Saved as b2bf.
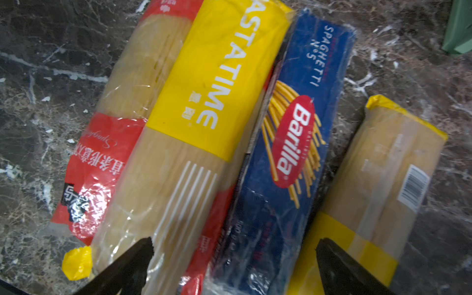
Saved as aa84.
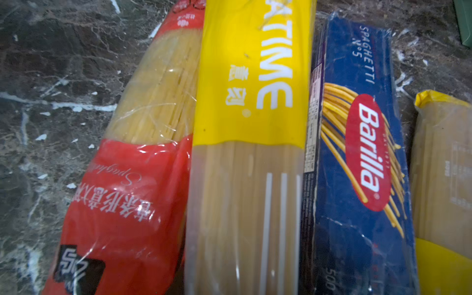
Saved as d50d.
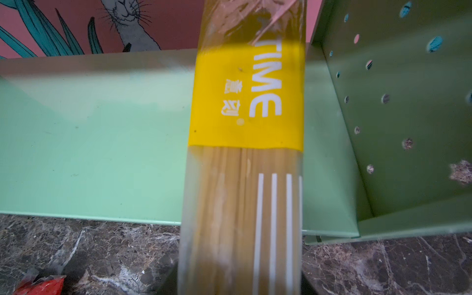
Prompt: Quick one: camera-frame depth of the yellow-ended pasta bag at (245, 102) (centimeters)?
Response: 8.1cm.

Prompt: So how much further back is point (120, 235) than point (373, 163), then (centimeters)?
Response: 13.0cm.

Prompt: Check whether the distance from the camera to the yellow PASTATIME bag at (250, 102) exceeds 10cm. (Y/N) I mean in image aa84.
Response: N.

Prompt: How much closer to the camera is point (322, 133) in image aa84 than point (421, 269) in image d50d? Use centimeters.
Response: 6.8cm.

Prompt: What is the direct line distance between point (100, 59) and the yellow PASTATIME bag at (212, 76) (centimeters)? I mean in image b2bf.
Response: 15.9cm.

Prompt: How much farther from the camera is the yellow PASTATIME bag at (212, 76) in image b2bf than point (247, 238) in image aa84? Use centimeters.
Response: 6.9cm.

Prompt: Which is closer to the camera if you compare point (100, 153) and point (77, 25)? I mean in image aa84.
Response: Point (100, 153).

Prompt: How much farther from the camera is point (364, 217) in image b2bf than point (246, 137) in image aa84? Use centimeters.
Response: 8.8cm.

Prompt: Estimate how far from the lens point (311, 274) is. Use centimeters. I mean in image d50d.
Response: 19.8cm.

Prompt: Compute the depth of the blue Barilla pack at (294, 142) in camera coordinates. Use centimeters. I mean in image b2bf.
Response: 14.7cm.

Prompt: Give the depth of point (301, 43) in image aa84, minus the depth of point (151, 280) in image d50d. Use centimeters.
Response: -11.3cm.

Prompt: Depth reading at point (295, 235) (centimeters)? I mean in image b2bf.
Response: 14.0cm.

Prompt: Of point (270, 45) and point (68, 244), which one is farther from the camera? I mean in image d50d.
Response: Point (68, 244).

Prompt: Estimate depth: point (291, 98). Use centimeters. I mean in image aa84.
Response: 8.4cm.

